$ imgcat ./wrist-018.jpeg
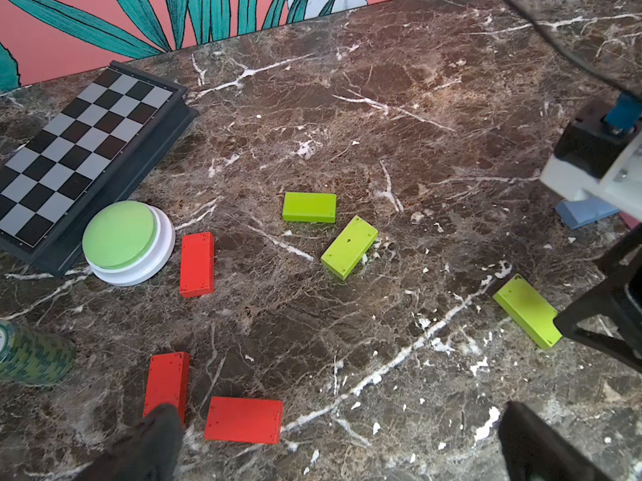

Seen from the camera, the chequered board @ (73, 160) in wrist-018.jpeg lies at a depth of 38.6 cm.
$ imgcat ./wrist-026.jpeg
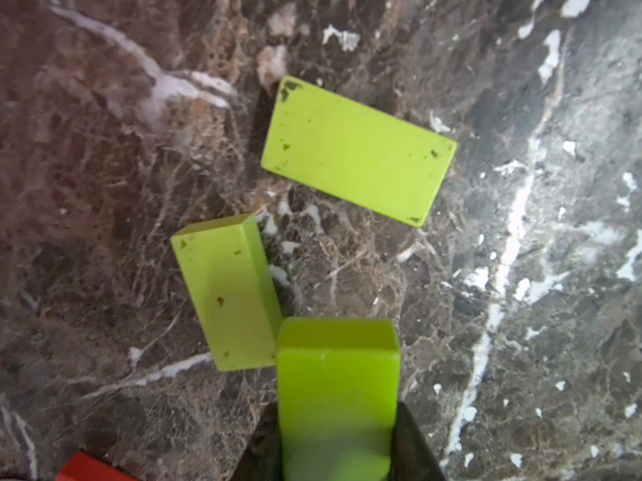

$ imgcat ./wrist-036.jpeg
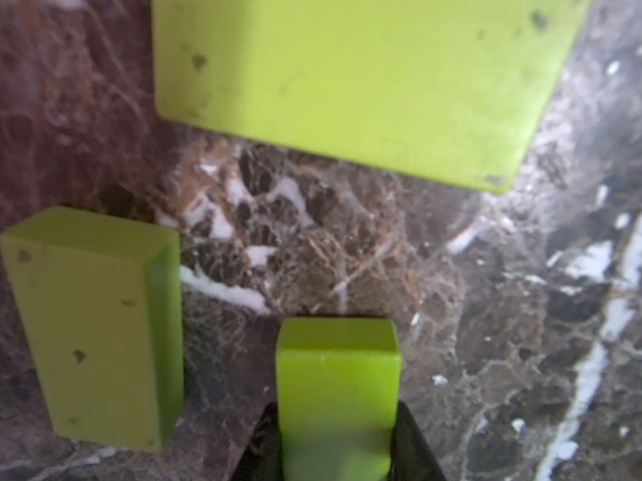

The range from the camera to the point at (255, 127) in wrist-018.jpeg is 43.9 cm.
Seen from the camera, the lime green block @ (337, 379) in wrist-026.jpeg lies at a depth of 7.5 cm.
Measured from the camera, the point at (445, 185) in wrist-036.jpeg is 7.0 cm away.
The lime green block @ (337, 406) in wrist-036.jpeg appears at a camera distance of 7.8 cm.
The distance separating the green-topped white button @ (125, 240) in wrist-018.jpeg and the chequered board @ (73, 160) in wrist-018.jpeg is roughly 12.6 cm.
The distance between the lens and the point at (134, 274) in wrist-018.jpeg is 34.5 cm.
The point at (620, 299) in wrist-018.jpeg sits 18.3 cm from the camera.
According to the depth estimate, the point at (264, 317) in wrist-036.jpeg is 9.1 cm from the camera.
